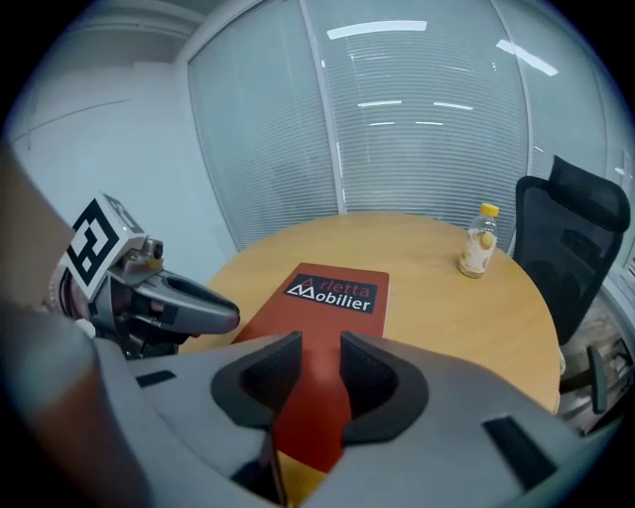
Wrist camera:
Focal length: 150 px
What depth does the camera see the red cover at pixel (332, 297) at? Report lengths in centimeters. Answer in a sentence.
From the viewpoint of this photo, the red cover at pixel (332, 297) is 20.6 cm away.
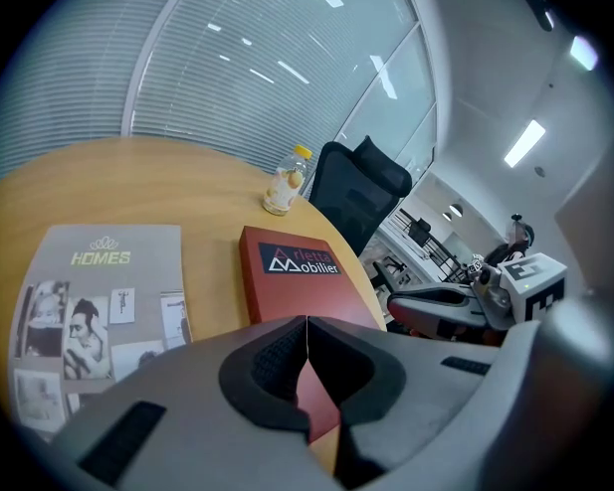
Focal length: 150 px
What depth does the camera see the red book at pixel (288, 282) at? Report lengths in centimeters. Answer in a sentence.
From the viewpoint of this photo, the red book at pixel (288, 282) is 17.5 cm away.
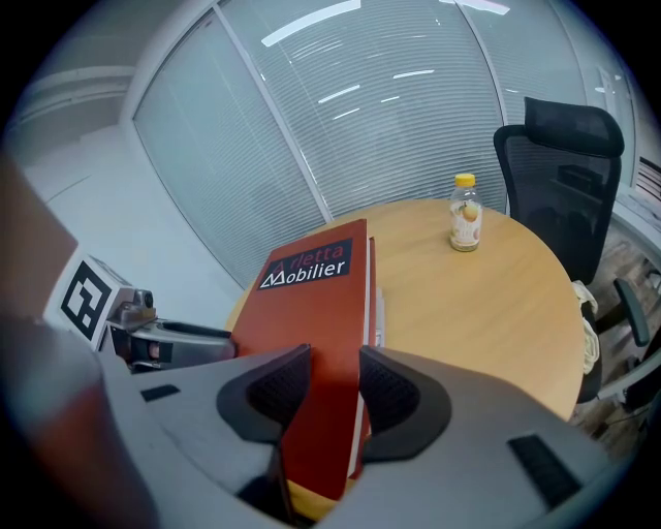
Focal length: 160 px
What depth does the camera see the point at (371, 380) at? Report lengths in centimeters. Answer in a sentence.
From the viewpoint of this photo, the point at (371, 380) is 8.2 cm away.
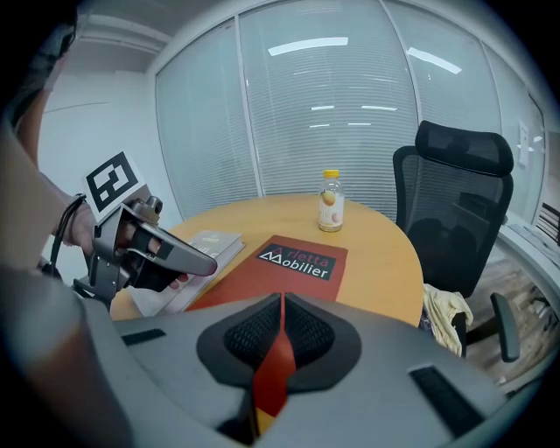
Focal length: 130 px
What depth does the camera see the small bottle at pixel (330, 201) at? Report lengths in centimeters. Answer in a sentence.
From the viewpoint of this photo, the small bottle at pixel (330, 201) is 31.8 cm away.
